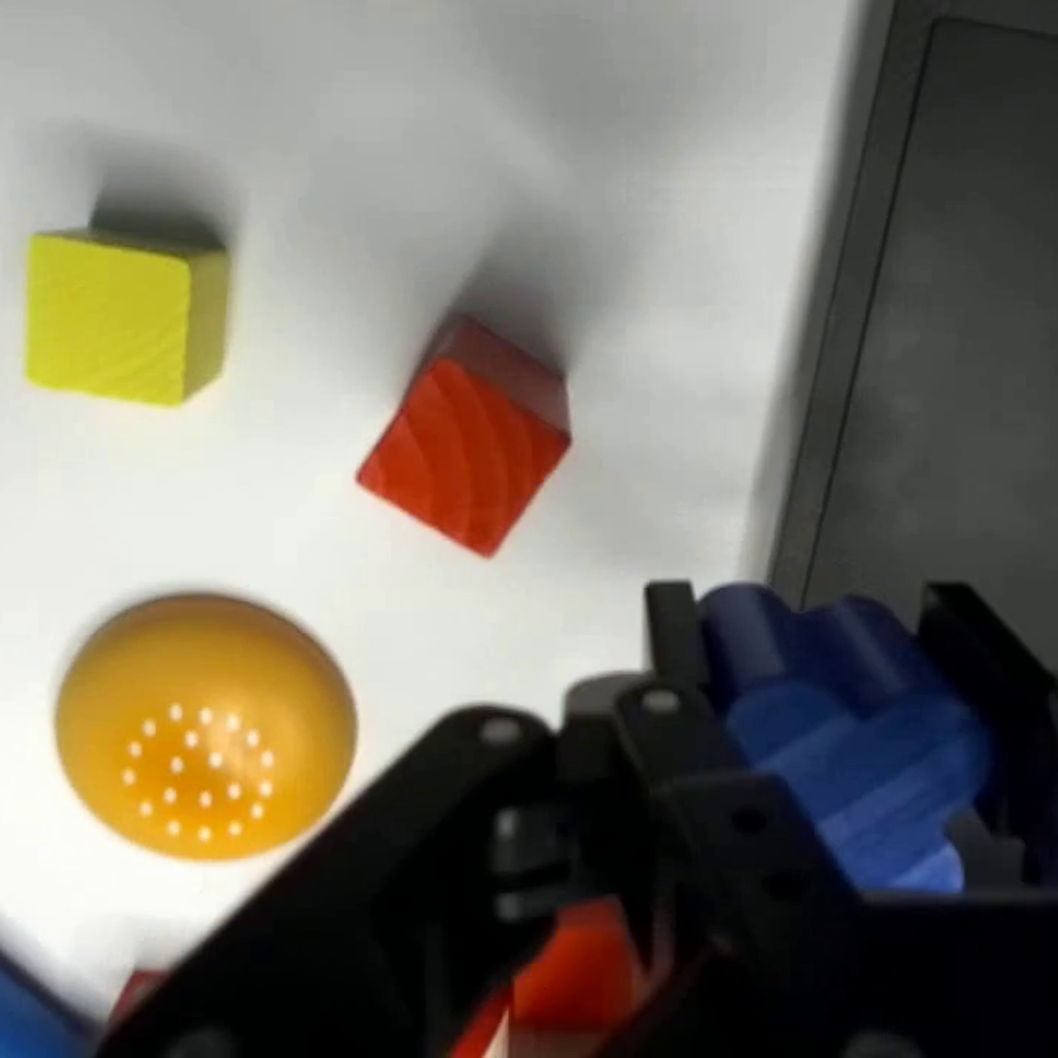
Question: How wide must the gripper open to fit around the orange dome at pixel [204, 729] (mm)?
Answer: around 70 mm

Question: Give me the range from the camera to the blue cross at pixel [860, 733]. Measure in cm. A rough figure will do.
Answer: around 14 cm

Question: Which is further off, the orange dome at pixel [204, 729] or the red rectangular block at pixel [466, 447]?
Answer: the orange dome

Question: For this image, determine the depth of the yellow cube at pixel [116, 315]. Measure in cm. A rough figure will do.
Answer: around 21 cm

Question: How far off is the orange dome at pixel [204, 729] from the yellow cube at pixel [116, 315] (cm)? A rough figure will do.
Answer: around 10 cm

